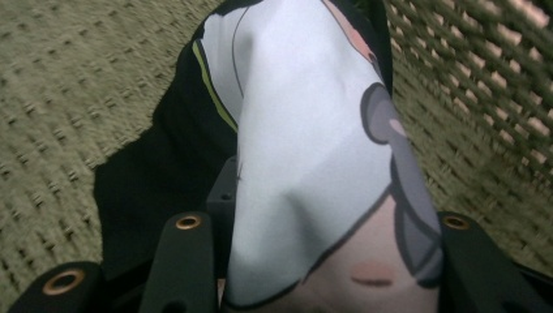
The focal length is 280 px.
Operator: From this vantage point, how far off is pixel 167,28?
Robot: 17.2 cm
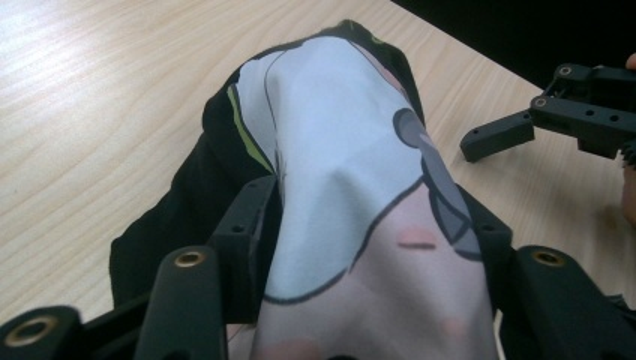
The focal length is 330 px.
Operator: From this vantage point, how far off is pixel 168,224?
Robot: 14.0 cm
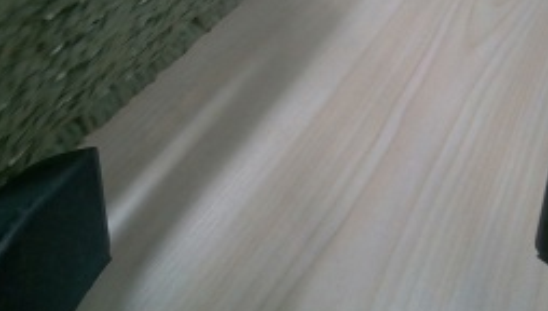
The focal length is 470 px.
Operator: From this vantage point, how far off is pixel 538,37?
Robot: 22.8 cm
